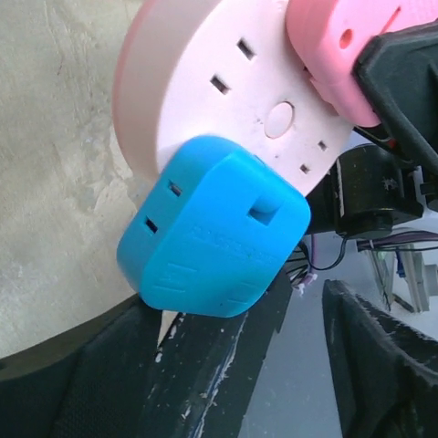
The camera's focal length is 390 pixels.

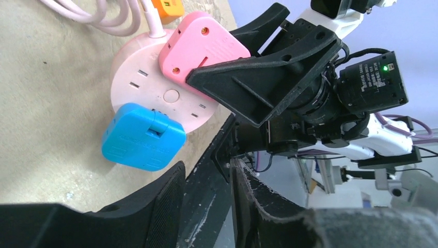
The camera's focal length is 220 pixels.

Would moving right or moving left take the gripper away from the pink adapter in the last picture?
right
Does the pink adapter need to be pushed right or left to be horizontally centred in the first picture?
left
